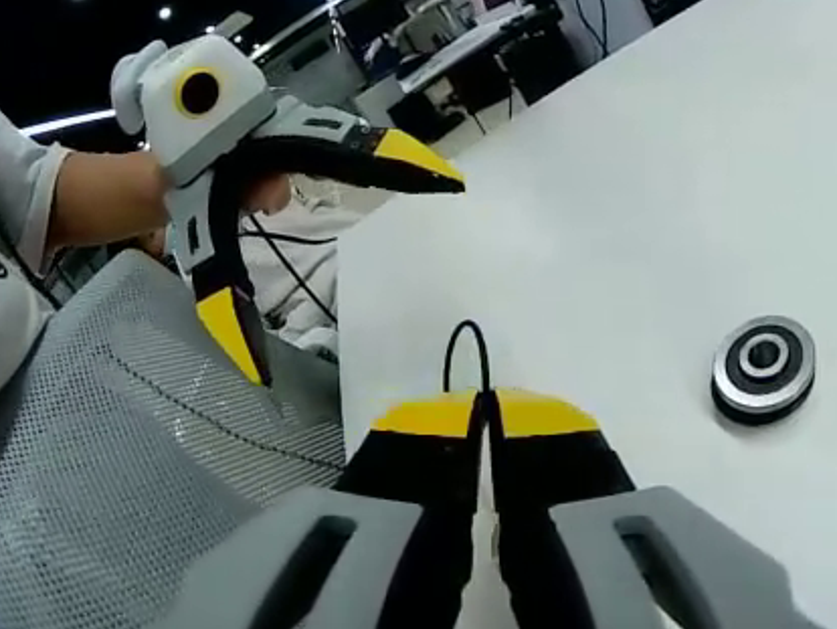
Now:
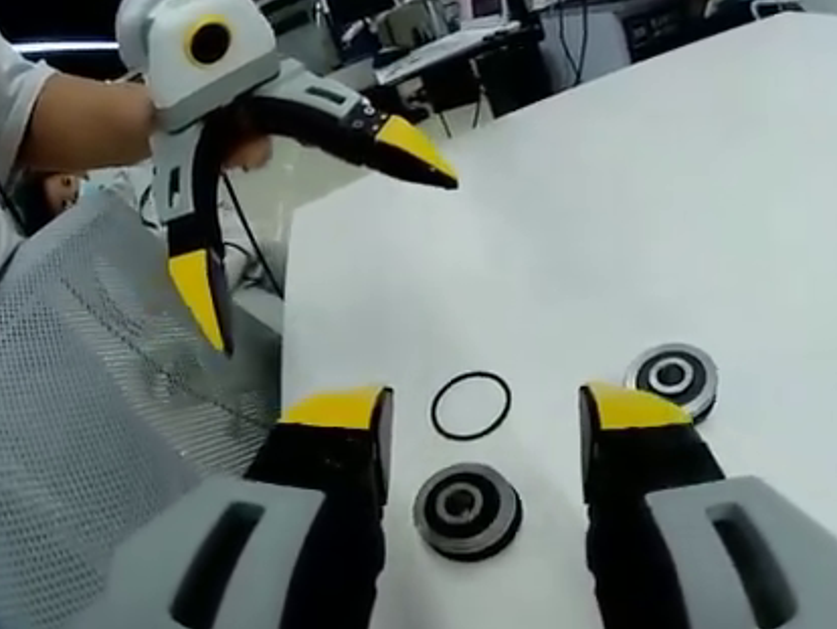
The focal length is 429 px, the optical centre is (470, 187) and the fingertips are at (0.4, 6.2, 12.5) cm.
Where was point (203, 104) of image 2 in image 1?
[206, 154]
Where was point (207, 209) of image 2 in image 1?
[229, 251]
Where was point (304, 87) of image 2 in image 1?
[301, 120]
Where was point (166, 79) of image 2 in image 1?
[166, 137]
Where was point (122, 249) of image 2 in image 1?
[156, 305]
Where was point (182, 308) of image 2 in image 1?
[219, 351]
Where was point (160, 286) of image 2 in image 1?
[196, 333]
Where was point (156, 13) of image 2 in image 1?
[144, 77]
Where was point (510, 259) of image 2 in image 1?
[561, 252]
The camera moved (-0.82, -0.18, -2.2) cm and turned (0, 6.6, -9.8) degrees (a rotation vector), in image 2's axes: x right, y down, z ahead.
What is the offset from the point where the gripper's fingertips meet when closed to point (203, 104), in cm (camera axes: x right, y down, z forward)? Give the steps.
Same point in image 1: (206, 154)
Lens distortion: too large to triangulate
Depth by eye ≈ 19.4 cm
Right of the camera ≈ -14.3 cm
Down from the camera ≈ -4.5 cm
From the fingertips = (right, down, depth) - fingertips = (-14.3, -4.5, 19.4) - (0.4, 6.2, 12.5) = (-14.7, -10.7, 6.9) cm
Between the fingers? no
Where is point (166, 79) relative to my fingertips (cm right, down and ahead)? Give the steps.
Same point in image 1: (166, 137)
Lens distortion: large, but it has little effect on this depth
With the camera's turn undone = (166, 137) rotated by (0, -6.6, 9.8) degrees = (100, 72)
Parallax in x = 100 - 166 = -66 px
Pixels from centre = 100 - 470 = -370 px
Depth = (focal length · move right - pixels from centre · move ahead) / parallax = (429 · (-0.82) - (-370) · (-2.2)) / (-66) = (-351.78 - 814) / (-66) = -1165.78 / (-66) = 17.7 cm
Right of the camera ≈ -15.8 cm
Down from the camera ≈ -5.6 cm
From the fingertips = (right, down, depth) - fingertips = (-15.8, -5.6, 17.7) - (0.4, 6.2, 12.5) = (-16.2, -11.8, 5.2) cm
Between the fingers? no
